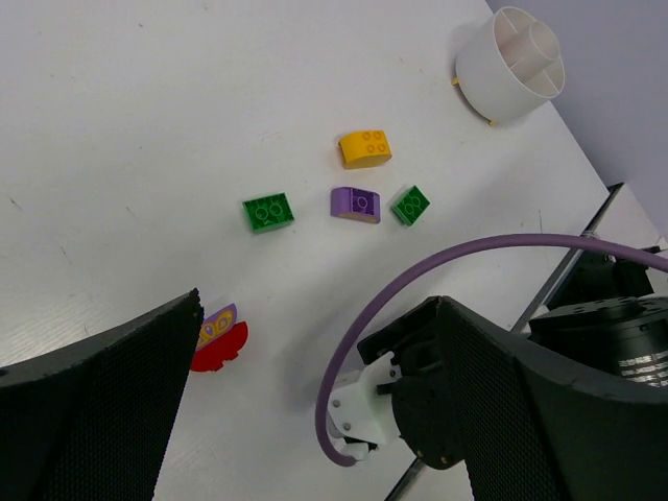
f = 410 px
Operator: What is the depth value of the purple brick at (x=355, y=201)?
A. 0.470 metres B. 0.259 metres
Robot: A
Operator: What is the depth value of the red brick at (x=219, y=344)?
A. 0.353 metres B. 0.243 metres
Robot: A
Operator: What is the depth value of the yellow brick at (x=365, y=148)?
A. 1.829 metres B. 0.930 metres C. 0.473 metres
Robot: C
Operator: narrower than 0.08 metres, the yellow brick at (x=365, y=148)?
A. No B. Yes
Robot: B
